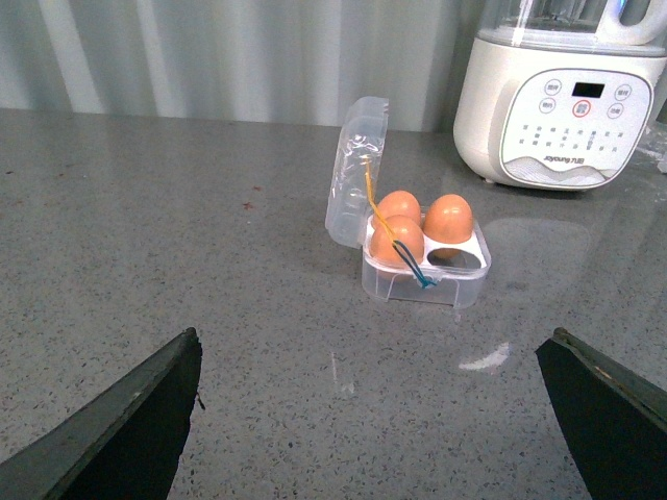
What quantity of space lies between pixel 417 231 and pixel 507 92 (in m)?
0.261

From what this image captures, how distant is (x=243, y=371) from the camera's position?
0.264 metres

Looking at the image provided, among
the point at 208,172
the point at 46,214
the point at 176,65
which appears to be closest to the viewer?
the point at 46,214

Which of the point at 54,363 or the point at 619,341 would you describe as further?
the point at 619,341

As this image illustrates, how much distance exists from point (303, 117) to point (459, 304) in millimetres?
529

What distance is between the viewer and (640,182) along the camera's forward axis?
58.2cm

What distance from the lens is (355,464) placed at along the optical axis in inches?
8.50

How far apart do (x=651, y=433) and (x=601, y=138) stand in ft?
1.615

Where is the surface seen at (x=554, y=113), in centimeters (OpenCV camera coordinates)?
(24.5, -15.9, 45.5)

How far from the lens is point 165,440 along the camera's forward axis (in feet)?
0.270

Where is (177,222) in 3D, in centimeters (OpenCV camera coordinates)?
(-15.7, -3.5, 42.2)

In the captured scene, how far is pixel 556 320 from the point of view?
12.65 inches

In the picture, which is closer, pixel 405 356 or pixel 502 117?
pixel 405 356

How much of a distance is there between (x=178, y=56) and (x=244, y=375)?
2.078 ft

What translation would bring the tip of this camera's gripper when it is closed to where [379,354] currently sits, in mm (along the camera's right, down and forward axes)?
(23, 45, 180)

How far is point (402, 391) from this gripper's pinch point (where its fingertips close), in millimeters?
171

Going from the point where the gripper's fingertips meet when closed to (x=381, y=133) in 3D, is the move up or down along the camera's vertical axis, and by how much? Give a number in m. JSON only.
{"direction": "up", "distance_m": 0.105}

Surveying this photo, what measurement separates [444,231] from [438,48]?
0.474 m

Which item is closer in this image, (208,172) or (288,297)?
(288,297)

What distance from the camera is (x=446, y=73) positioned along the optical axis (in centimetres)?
69.5

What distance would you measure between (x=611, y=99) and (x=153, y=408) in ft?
1.744

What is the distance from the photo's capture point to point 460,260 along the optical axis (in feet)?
1.099

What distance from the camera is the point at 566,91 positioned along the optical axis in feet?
1.451

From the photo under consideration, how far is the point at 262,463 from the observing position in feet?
0.702

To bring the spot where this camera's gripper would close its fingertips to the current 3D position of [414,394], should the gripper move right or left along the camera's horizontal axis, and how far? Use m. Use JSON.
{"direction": "right", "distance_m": 0.041}

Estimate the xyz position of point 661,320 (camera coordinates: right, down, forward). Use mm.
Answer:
(261, 50, 328)

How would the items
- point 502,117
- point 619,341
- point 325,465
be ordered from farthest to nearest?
point 502,117, point 619,341, point 325,465
